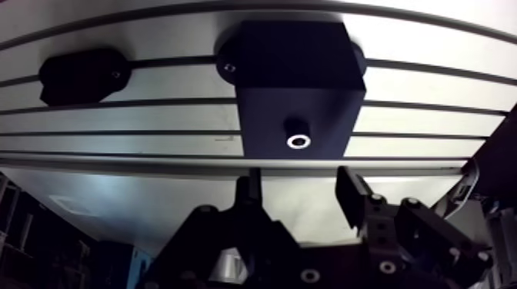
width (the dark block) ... 73 mm
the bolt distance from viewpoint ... 189 mm
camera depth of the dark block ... 158 mm
